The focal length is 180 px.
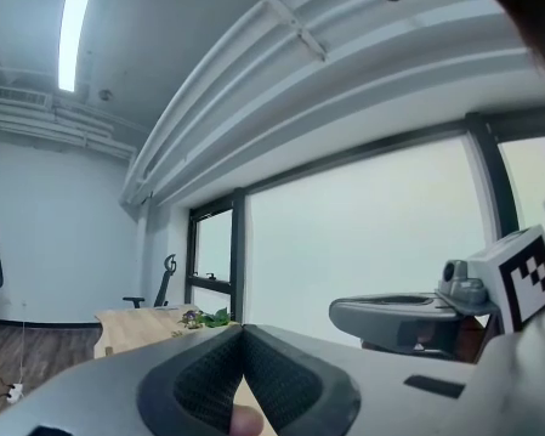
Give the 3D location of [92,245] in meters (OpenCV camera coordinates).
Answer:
(-2.575, 0.350, 1.865)

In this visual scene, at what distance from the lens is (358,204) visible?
1.068 meters

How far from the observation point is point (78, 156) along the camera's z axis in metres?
1.829

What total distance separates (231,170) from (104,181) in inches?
95.79

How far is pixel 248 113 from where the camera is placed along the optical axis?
3.626ft

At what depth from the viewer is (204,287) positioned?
1781 mm

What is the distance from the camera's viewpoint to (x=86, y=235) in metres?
1.823

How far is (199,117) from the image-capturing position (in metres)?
1.053

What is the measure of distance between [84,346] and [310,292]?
103.59 inches

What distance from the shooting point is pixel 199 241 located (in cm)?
207.4

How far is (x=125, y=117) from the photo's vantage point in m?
2.054

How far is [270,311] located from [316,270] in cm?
49.6

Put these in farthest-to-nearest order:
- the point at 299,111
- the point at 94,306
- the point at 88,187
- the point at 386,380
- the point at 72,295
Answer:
the point at 88,187 → the point at 94,306 → the point at 72,295 → the point at 299,111 → the point at 386,380

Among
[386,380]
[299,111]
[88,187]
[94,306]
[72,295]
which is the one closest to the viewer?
[386,380]

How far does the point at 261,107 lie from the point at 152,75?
5.786ft

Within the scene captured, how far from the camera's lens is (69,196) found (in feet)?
5.538

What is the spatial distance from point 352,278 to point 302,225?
1.555 feet

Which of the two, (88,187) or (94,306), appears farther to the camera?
(88,187)

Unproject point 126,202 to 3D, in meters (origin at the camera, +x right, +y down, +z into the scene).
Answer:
(-2.302, -0.310, 2.377)

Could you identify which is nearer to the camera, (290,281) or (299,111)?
(299,111)

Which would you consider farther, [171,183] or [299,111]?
[171,183]

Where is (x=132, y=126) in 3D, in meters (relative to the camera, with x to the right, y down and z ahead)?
(-2.068, -1.484, 2.201)

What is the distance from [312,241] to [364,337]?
3.616 feet
